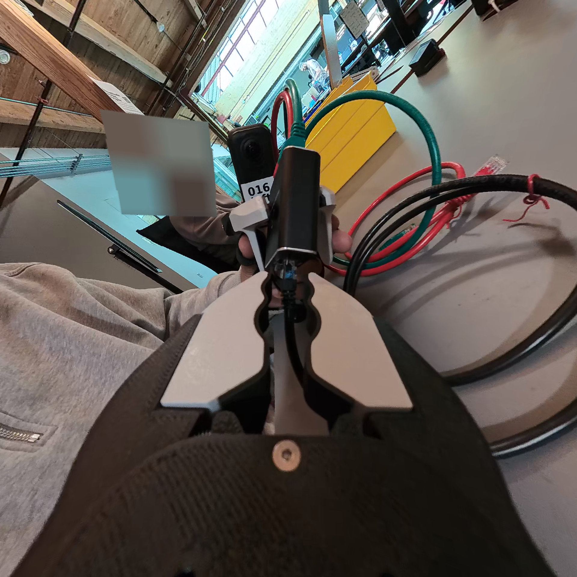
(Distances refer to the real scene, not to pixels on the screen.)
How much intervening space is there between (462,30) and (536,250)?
0.691 m

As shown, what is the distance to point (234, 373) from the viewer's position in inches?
2.84

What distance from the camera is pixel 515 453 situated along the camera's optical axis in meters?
0.095

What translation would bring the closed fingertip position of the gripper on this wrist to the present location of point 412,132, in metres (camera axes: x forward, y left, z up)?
(0.237, -0.196, 0.239)

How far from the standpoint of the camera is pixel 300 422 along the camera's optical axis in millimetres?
192

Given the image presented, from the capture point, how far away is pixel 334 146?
0.435m

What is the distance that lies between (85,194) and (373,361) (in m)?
4.935

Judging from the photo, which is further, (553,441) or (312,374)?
(553,441)

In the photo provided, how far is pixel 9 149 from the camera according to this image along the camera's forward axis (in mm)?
3102

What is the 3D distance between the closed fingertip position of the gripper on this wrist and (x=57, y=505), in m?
0.119

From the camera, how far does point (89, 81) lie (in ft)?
4.793

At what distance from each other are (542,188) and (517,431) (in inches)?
4.75

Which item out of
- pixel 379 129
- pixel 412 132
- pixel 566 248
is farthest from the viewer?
pixel 379 129

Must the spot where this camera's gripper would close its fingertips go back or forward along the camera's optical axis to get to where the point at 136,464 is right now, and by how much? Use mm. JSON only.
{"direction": "back", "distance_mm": 94}

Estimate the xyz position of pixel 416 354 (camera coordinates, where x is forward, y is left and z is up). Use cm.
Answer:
(8.0, -4.2, -2.2)

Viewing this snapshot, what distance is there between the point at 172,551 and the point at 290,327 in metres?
0.106

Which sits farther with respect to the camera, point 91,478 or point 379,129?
point 379,129

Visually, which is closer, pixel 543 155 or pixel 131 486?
pixel 131 486

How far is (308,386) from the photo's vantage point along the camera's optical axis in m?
0.074

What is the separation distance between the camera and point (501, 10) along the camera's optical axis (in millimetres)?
416

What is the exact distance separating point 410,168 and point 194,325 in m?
0.345

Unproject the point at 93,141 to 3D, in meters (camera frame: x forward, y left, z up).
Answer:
(4.257, 3.427, 2.592)

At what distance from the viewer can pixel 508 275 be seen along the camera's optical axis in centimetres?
14.3

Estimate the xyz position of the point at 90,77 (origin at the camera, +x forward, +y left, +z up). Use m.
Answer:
(1.465, 1.196, 1.274)

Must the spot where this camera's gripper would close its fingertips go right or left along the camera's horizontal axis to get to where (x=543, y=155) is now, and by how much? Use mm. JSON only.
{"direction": "right", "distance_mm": 184}

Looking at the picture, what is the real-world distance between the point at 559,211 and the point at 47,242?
4.385 m

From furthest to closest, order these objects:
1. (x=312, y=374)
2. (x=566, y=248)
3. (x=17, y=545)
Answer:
(x=17, y=545) > (x=566, y=248) > (x=312, y=374)
